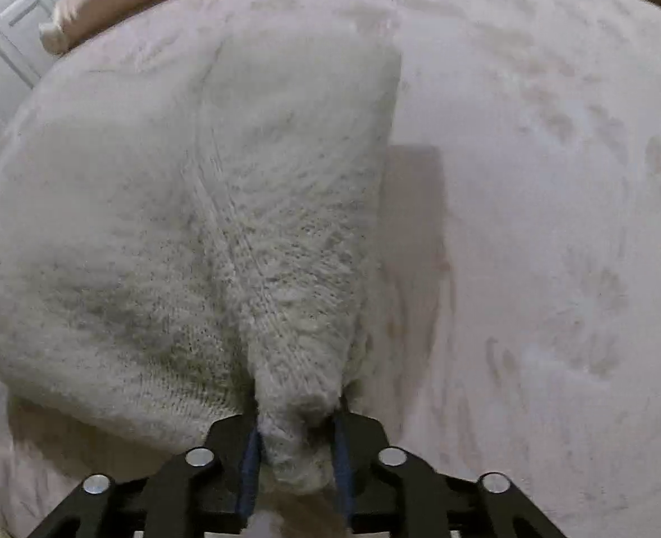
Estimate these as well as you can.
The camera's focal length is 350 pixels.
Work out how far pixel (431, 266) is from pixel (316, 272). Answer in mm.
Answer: 72 mm or so.
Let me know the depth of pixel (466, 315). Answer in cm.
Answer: I'd estimate 14.0 cm.
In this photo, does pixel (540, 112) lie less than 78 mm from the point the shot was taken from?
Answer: no
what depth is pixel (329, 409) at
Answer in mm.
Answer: Its depth is about 91 mm.
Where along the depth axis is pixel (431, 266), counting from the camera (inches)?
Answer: Roughly 6.0 in.
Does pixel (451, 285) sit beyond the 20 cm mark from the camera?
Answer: no
